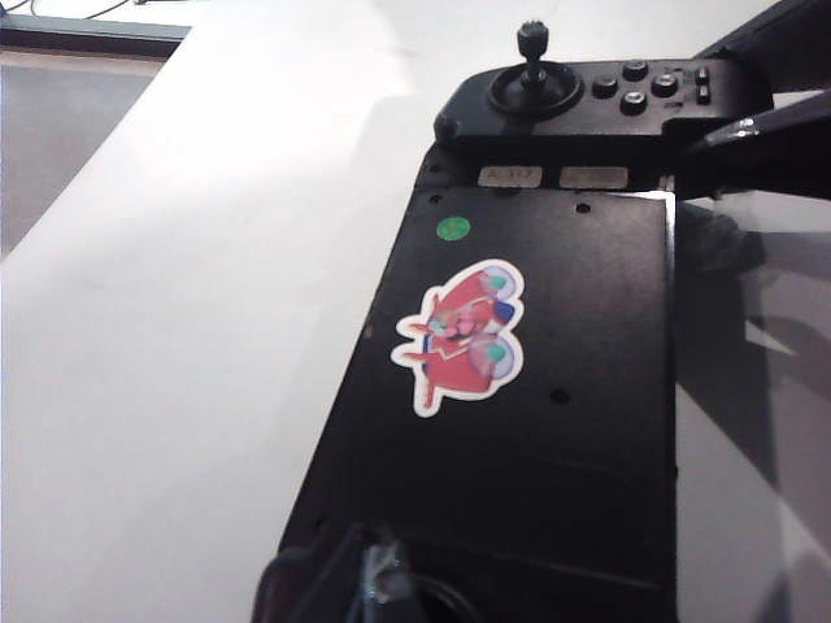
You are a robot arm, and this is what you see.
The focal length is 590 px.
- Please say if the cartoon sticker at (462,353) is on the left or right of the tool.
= right
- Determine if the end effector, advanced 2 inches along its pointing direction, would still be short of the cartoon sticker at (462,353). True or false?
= true
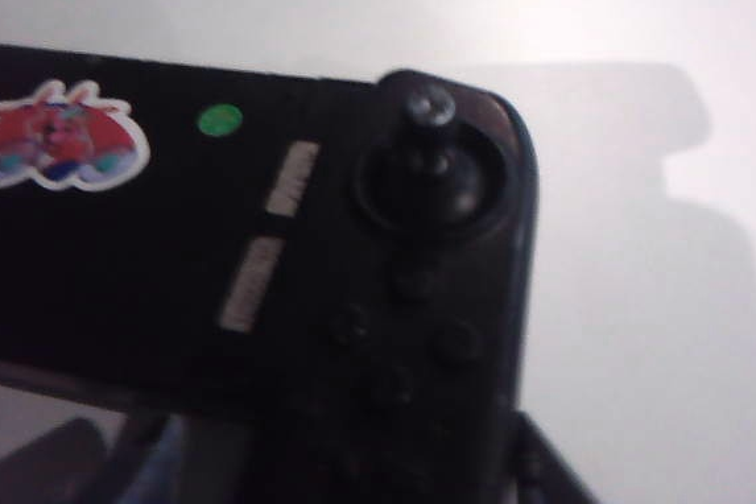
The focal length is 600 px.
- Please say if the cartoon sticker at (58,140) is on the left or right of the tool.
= left
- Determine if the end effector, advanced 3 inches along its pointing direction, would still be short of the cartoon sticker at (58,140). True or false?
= false
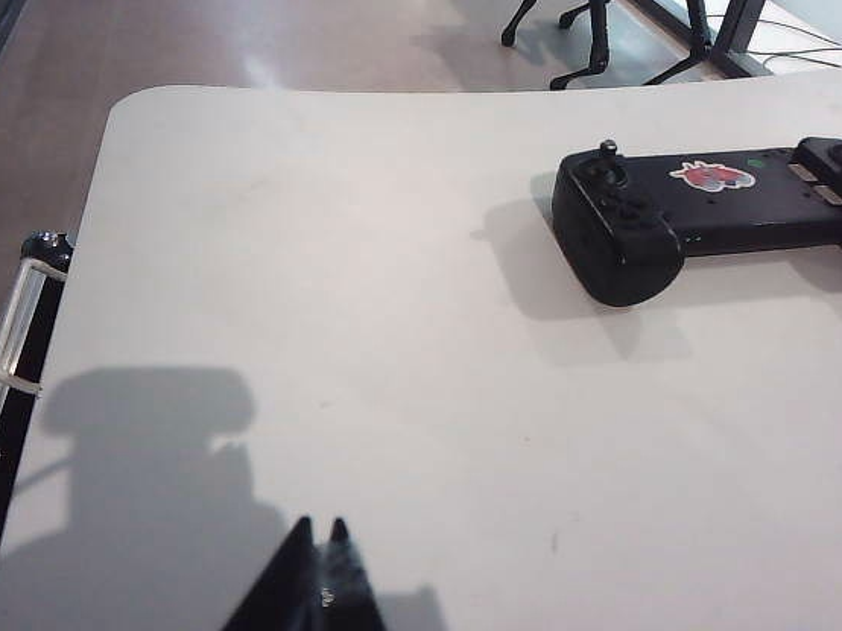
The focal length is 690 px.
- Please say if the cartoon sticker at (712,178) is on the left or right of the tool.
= right
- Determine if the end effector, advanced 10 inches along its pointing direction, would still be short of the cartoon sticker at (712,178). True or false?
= true
